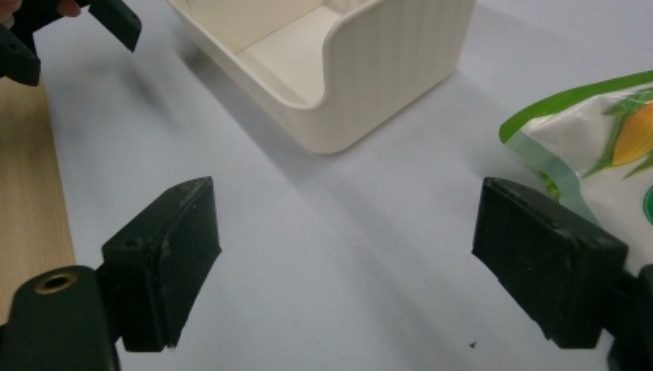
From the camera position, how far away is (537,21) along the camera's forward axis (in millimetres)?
259

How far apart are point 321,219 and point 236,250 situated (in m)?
0.051

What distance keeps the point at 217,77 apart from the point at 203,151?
86 mm

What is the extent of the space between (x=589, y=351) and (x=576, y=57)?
0.632 feet

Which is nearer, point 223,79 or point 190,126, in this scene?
point 190,126

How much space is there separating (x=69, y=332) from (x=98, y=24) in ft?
1.577

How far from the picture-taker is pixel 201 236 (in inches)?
3.33

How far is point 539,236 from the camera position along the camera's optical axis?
72mm

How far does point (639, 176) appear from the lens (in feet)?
0.462

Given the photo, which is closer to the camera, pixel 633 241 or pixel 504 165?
pixel 633 241

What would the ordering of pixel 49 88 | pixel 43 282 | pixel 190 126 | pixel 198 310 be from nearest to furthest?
1. pixel 43 282
2. pixel 198 310
3. pixel 190 126
4. pixel 49 88

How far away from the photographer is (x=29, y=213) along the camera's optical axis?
246 millimetres

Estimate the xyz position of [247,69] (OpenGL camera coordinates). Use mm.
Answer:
(-48, 70, -205)

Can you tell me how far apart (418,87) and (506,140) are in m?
0.072

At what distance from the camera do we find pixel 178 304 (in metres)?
0.071

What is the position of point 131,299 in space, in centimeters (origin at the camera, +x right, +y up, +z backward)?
(-3.7, -2.1, -6.4)

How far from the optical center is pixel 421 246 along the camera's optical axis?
17.3 centimetres

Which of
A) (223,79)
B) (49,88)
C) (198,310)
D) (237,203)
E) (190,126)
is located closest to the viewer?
(198,310)

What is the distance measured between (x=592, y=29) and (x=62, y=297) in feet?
1.071

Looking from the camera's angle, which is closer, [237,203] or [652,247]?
[652,247]

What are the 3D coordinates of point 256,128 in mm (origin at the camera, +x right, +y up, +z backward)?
(-51, 42, -249)

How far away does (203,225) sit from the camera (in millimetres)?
85

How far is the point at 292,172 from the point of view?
21.8 cm
